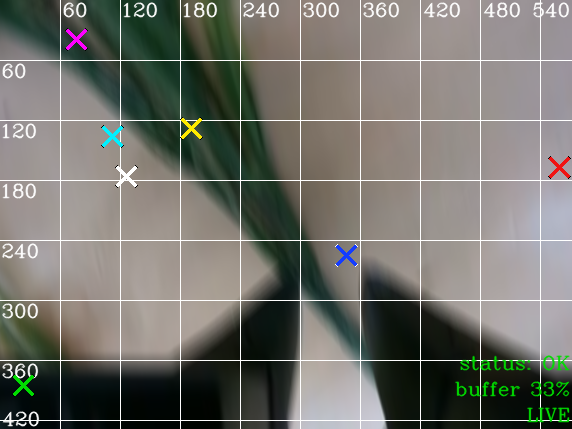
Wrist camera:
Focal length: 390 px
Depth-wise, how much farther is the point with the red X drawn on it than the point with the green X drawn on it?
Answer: 8.3 centimetres
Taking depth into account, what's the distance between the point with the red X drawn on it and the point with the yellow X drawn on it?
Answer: 11.1 centimetres
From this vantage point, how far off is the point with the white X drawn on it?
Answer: 11.5 centimetres
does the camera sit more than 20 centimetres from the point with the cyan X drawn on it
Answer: No
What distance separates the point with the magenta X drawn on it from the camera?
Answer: 10.1 centimetres
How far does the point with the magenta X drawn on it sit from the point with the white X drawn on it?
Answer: 3.8 centimetres
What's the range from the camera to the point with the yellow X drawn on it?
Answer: 10.9 centimetres
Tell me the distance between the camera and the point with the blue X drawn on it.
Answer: 12.6 centimetres
